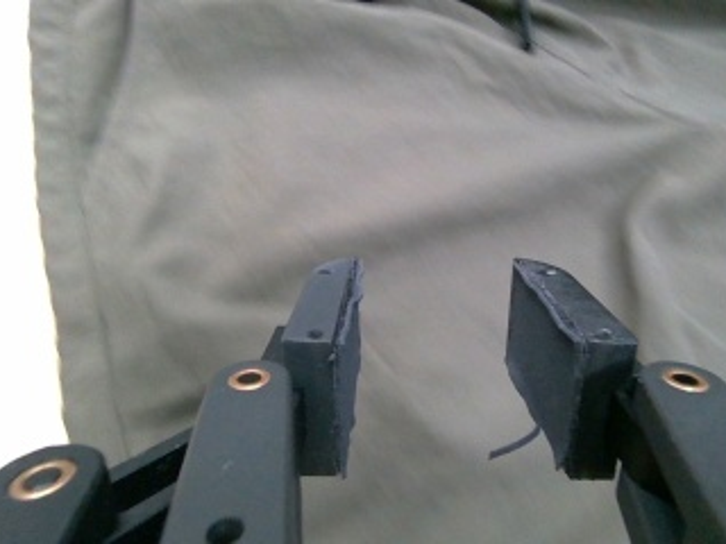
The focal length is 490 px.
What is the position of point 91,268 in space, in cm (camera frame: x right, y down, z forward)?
(-9.5, -0.1, 17.8)

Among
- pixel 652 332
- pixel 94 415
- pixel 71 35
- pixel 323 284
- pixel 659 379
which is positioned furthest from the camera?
pixel 71 35

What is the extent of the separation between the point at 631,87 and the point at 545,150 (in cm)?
8.2

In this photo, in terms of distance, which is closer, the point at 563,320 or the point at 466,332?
the point at 563,320

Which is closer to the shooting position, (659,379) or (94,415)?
(659,379)

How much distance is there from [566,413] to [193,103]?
0.695ft

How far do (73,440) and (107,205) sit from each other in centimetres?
8.8

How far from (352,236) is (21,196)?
12.5 cm

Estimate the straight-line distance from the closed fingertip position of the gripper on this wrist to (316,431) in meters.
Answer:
0.047

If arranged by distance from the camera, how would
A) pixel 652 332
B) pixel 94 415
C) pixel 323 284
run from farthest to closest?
pixel 652 332 → pixel 94 415 → pixel 323 284

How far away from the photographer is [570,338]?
0.072 m

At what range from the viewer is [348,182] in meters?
0.209

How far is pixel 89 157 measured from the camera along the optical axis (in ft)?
0.675

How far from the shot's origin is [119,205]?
19.4 centimetres

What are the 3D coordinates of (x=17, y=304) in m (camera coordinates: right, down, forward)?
(-0.114, 0.011, 0.169)

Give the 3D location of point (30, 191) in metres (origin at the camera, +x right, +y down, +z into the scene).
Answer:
(-0.126, -0.031, 0.194)

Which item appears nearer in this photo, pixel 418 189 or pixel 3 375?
pixel 3 375

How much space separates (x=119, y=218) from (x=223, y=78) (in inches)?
3.58

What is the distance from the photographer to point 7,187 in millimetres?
194

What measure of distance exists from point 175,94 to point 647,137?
0.229 m

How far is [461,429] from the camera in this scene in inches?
6.13

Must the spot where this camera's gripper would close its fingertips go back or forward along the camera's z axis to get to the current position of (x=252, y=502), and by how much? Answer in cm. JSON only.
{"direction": "back", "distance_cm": 6.2}

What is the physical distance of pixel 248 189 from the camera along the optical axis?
0.666ft

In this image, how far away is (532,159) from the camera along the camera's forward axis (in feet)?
0.734

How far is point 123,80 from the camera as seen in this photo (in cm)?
23.3

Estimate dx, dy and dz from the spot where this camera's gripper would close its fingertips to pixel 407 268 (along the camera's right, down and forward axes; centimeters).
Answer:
(0.1, -0.9, 7.5)

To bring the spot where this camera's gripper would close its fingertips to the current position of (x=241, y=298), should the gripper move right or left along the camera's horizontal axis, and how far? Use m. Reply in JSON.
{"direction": "left", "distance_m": 0.059}
